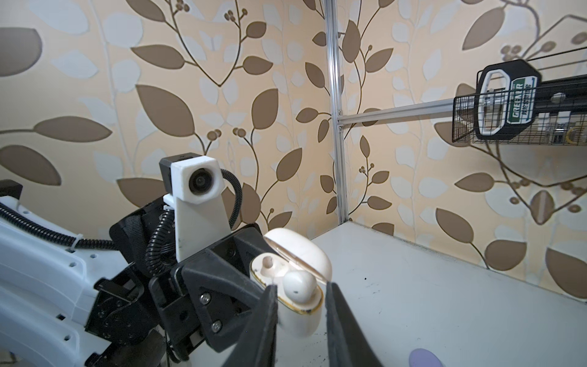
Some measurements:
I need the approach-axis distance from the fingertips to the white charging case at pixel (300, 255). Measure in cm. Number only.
3.3
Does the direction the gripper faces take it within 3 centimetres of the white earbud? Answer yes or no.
yes
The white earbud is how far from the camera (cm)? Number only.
11.6
